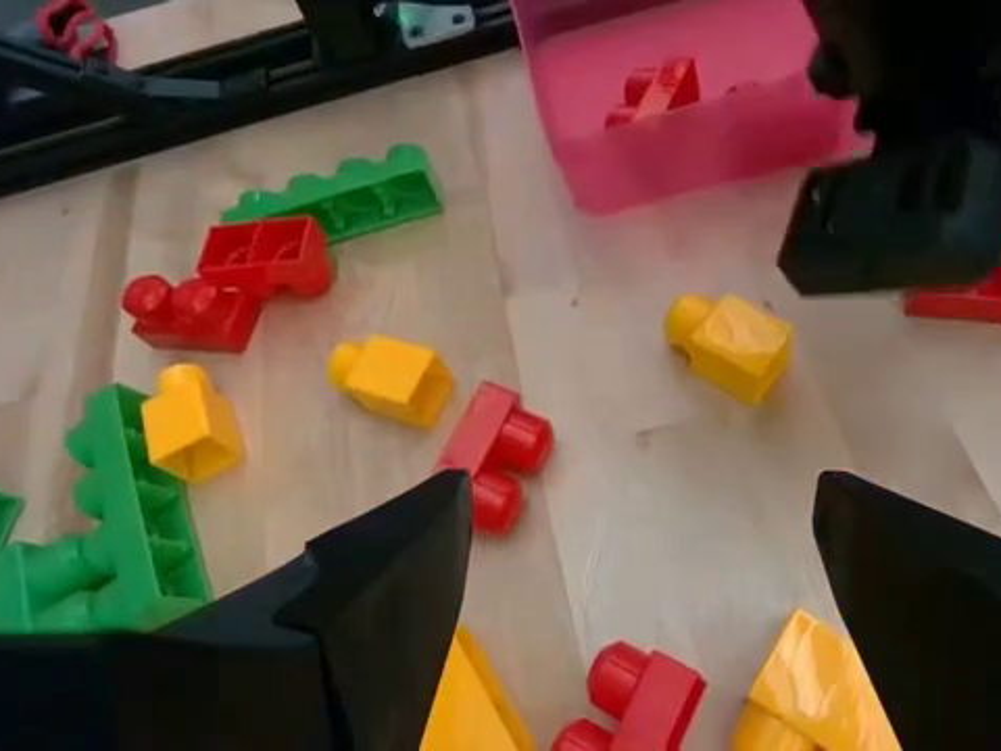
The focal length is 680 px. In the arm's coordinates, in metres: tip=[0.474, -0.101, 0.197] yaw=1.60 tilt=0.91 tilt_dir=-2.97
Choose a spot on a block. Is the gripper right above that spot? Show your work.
Block: pixel (733, 336)
Going straight down, the gripper lands at: (703, 666)
Offset right in the image ≈ 0.026 m
Offset up in the image ≈ 0.134 m
Image right, in the arm's axes = (cos(yaw), sin(yaw)) = (cos(1.60), sin(1.60)) = (-0.029, 1.000)
Image up, in the arm's axes = (-sin(yaw), cos(yaw)) = (-1.000, -0.029)
Move = offset right · image right + offset up · image up = 0.026 · (-0.029, 1.000) + 0.134 · (-1.000, -0.029) = (-0.135, 0.022) m
Goal = tip + move = (0.474, -0.101) + (-0.135, 0.022) = (0.339, -0.079) m
Length of the move = √((-0.135)² + 0.022²) = 0.137 m
Lined up (within 0.02 m)? 0.137 ≥ 0.02, so no
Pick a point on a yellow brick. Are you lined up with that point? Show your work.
Yellow brick: pixel (194, 441)
Going straight down, the gripper lands at: (703, 666)
Offset right in the image ≈ -0.234 m
Offset up in the image ≈ 0.101 m
Image right, in the arm's axes = (cos(yaw), sin(yaw)) = (cos(1.60), sin(1.60)) = (-0.029, 1.000)
Image up, in the arm's axes = (-sin(yaw), cos(yaw)) = (-1.000, -0.029)
Move = offset right · image right + offset up · image up = -0.234 · (-0.029, 1.000) + 0.101 · (-1.000, -0.029) = (-0.094, -0.237) m
Goal = tip + move = (0.474, -0.101) + (-0.094, -0.237) = (0.380, -0.338) m
Length of the move = √((-0.094)² + (-0.237)²) = 0.255 m
Lined up (within 0.02 m)? 0.255 ≥ 0.02, so no
